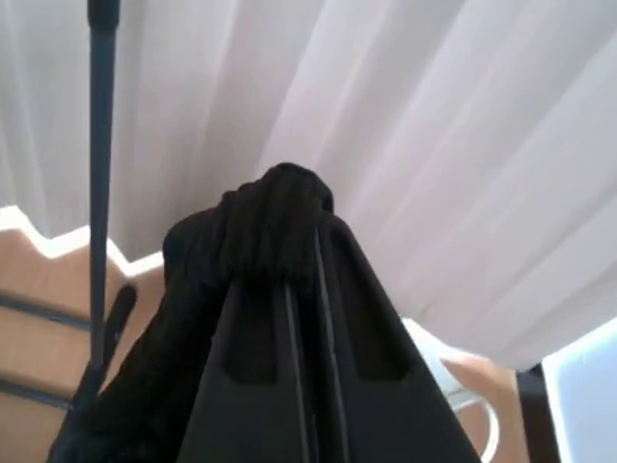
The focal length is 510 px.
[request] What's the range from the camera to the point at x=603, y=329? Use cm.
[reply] 112.1 cm or so.
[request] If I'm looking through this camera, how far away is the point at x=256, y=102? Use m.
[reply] About 0.822 m.
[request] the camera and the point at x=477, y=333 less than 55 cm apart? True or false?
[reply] false
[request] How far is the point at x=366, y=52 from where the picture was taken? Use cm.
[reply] Approximately 74.8 cm.
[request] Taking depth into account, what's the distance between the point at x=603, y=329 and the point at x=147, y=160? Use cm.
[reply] About 99.6 cm apart.
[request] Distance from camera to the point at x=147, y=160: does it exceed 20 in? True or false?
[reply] true
